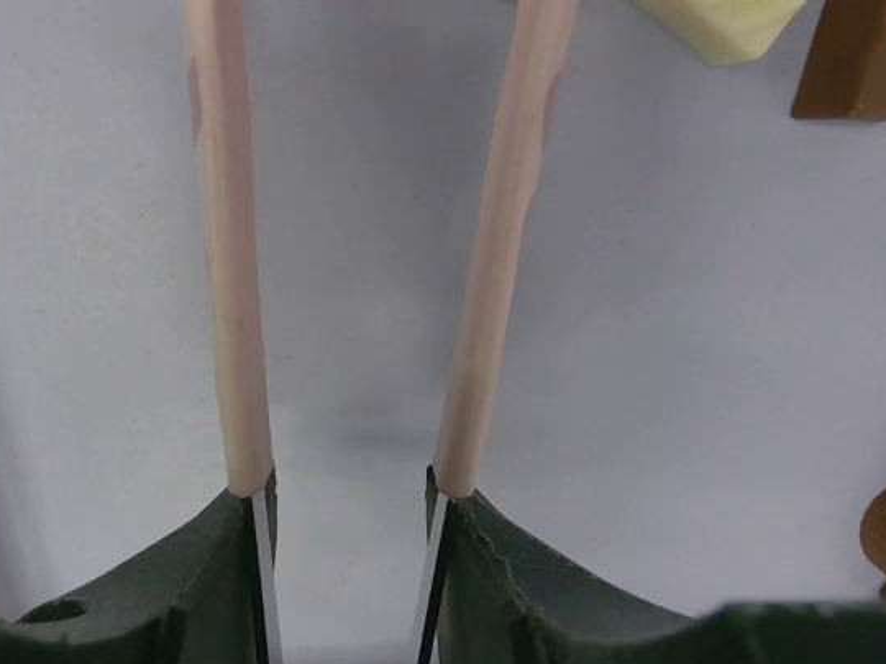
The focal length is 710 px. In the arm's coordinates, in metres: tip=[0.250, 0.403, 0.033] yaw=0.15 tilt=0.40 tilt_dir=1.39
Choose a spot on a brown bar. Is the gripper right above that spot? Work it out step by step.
Brown bar: at (885, 48)
Spot straight below the gripper: (338, 424)
Gap right in the image ≈ 0.096 m
Gap up in the image ≈ 0.081 m
Image right, in the arm's axes = (cos(yaw), sin(yaw)) = (cos(0.15), sin(0.15)) = (0.989, 0.149)
Image up, in the arm's axes = (-sin(yaw), cos(yaw)) = (-0.149, 0.989)
Move = gap right * image right + gap up * image up = 0.096 * (0.989, 0.149) + 0.081 * (-0.149, 0.989) = (0.083, 0.094) m
New position = tip + move = (0.250, 0.403) + (0.083, 0.094) = (0.333, 0.497) m
Distance to move = sqrt(0.083^2 + 0.094^2) = 0.125 m
Lined up (within 0.02 m)? 0.125 >= 0.02, so no
